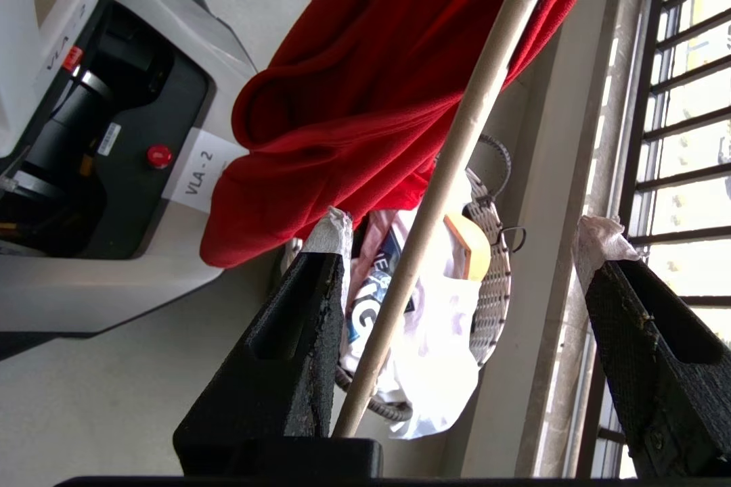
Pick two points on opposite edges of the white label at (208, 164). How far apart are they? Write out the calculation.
True size ~ 10.0 cm
Endpoints: (190, 206), (220, 137)
Size in the image = sqrt((220 - 190)**2 + (206 - 137)**2) = 75 px
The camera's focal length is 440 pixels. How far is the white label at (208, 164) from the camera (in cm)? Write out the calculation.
Depth = focal length * true size / size in the image = 440 * 10.0 / 75 = 58.7 cm
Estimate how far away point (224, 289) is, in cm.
79.4
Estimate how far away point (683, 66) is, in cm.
119.2
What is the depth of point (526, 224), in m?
1.096
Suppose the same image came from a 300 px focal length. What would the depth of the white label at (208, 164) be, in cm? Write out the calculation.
Depth = focal length * true size / size in the image = 300 * 10.0 / 75 = 40.0 cm
